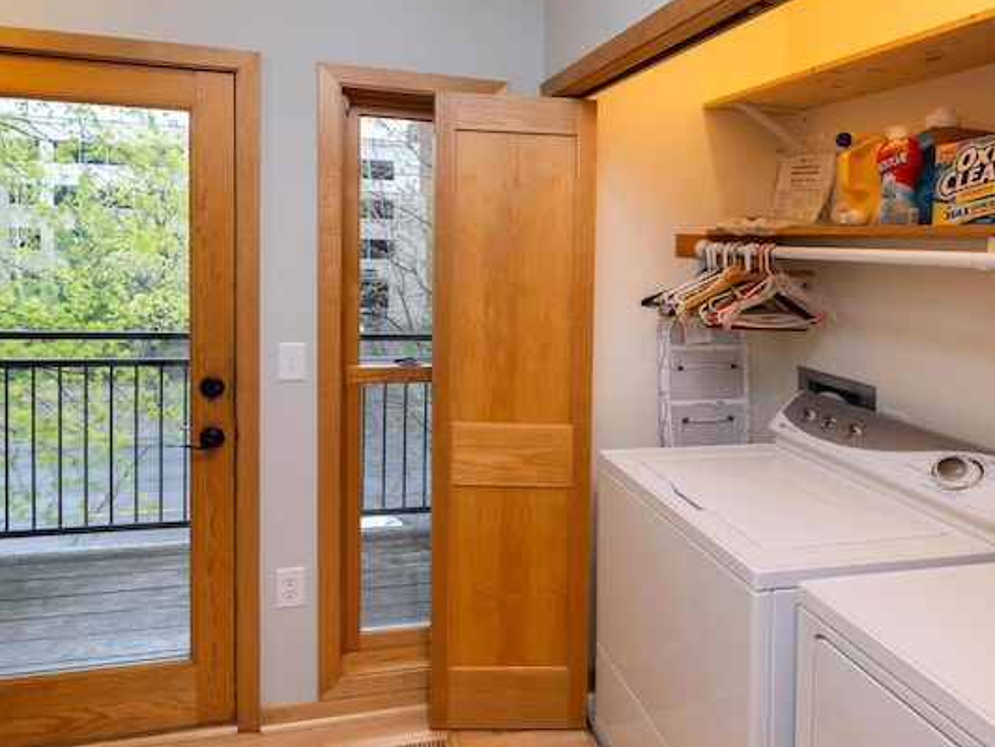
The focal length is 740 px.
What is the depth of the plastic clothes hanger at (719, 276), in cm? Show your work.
Edge pixels: (677, 303), (767, 257)
True size: about 30.1 cm
Size in pixels = sqrt((767 - 677)^2 + (303 - 257)^2) = 101 px
Depth = focal length * true size / size in pixels = 740 * 30.1 / 101 = 220.5 cm
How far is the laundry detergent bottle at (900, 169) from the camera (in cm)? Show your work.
Edge pixels: (899, 125), (896, 224)
True size: about 24.3 cm
Size in pixels = sqrt((899 - 896)^2 + (224 - 125)^2) = 99 px
Depth = focal length * true size / size in pixels = 740 * 24.3 / 99 = 181.6 cm
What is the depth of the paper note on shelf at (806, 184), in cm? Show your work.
Edge pixels: (802, 153), (802, 224)
True size: about 22.1 cm
Size in pixels = 224 - 153 = 71 px
Depth = focal length * true size / size in pixels = 740 * 22.1 / 71 = 230.3 cm
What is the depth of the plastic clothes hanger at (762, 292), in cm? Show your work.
Edge pixels: (698, 310), (825, 310)
True size: about 37.6 cm
Size in pixels = 825 - 698 = 127 px
Depth = focal length * true size / size in pixels = 740 * 37.6 / 127 = 219.1 cm
